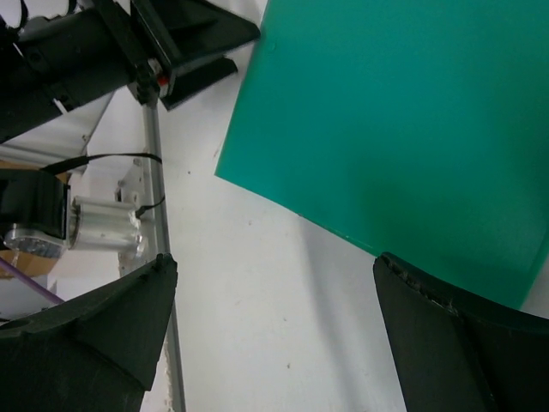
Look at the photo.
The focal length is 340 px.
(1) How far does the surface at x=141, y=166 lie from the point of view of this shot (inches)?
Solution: 17.9 inches.
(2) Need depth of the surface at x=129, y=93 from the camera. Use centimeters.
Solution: 56.2 centimeters.
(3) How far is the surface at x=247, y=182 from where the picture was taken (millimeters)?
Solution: 271 millimeters.
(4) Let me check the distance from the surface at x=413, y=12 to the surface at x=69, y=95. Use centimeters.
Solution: 23.2 centimeters.
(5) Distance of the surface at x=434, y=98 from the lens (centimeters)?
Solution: 17.5 centimeters.
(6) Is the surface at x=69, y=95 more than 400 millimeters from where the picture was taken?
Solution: No.
